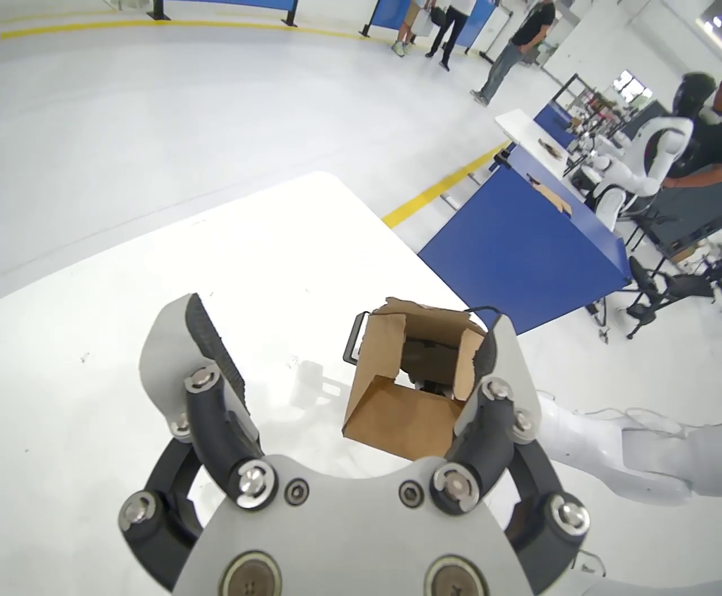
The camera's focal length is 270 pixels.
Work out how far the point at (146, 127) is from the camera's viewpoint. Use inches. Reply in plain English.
The point at (146, 127) lies at roughly 55.2in from the camera.

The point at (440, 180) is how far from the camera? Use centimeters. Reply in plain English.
From the lens, the point at (440, 180) is about 234.8cm away.

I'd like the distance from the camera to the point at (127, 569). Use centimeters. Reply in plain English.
From the viewpoint of this photo, the point at (127, 569) is 24.9cm away.

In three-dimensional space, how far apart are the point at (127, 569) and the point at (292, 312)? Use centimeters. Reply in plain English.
Between the point at (127, 569) and the point at (292, 312), the distance is 36.8cm.

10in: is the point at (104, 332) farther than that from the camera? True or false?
True

